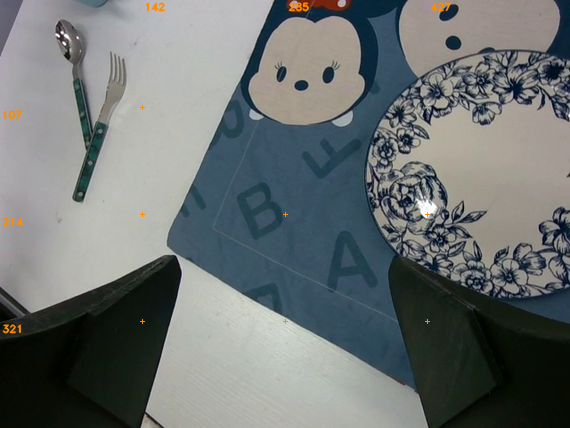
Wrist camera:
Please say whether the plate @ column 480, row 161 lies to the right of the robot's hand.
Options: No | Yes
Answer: Yes
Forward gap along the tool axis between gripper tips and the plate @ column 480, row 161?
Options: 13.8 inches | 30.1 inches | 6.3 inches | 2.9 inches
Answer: 6.3 inches
